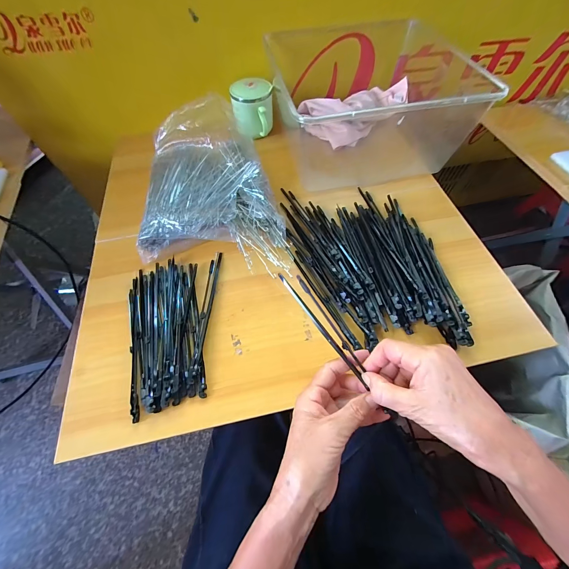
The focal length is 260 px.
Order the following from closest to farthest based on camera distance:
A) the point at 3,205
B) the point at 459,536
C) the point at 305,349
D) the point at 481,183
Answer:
the point at 305,349 → the point at 459,536 → the point at 3,205 → the point at 481,183

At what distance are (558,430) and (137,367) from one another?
65.4cm

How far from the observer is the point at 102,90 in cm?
56.6

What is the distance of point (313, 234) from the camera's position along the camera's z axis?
39.9cm

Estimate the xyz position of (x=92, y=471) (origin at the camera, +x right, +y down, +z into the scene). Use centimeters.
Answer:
(-51.5, 50.0, 69.3)

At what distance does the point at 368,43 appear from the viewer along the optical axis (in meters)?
0.504

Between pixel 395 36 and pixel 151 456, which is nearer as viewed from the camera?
pixel 395 36

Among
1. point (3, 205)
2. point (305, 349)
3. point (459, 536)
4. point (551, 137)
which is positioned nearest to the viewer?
point (305, 349)

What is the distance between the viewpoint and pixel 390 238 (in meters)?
0.389

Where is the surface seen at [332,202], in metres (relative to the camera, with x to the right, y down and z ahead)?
(0.083, -0.142, 0.446)

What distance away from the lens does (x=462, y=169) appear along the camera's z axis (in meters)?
0.993

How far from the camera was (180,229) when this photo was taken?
367 millimetres

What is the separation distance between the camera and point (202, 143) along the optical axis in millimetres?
426

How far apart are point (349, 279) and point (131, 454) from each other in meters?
0.785

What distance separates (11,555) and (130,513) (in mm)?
260

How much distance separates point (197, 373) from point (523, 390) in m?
0.690

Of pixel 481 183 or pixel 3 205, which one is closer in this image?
pixel 3 205

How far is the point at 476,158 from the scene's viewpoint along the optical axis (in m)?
0.795

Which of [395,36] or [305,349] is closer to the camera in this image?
[305,349]

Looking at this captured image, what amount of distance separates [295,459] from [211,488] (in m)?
0.171

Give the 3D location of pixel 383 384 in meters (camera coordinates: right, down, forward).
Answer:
(0.090, 0.091, 0.237)

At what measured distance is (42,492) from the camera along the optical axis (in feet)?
2.196

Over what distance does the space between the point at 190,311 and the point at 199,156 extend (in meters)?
0.259
